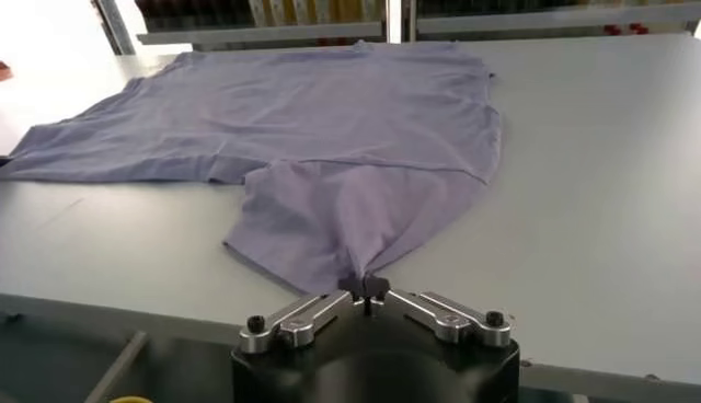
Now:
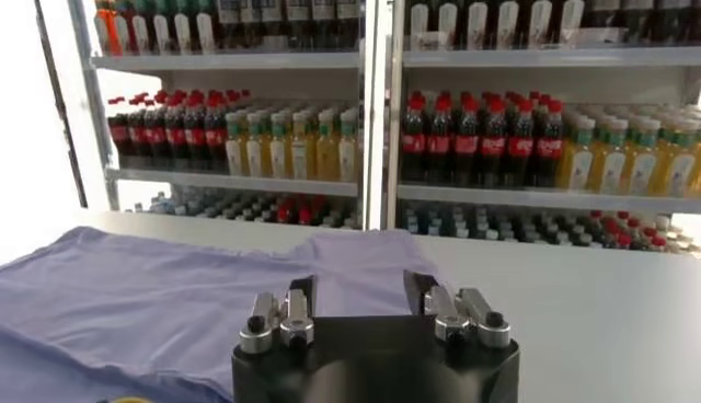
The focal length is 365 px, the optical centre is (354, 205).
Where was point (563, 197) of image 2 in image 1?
[584, 14]
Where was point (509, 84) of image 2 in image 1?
out of view
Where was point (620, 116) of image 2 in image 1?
out of view
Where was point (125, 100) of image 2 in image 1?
out of view
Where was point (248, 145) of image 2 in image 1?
out of view
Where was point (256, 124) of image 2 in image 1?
out of view
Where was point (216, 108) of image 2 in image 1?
out of view
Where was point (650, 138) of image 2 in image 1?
out of view
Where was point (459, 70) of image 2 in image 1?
out of view
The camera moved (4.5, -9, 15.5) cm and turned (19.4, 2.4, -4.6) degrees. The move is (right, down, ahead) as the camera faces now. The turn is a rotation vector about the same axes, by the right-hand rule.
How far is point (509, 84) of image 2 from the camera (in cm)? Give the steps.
Match in image 1: out of view, so can't triangulate
Estimated depth ~ 120.7 cm
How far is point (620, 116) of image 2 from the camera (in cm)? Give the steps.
Match in image 1: out of view, so can't triangulate
Estimated depth ~ 94.9 cm
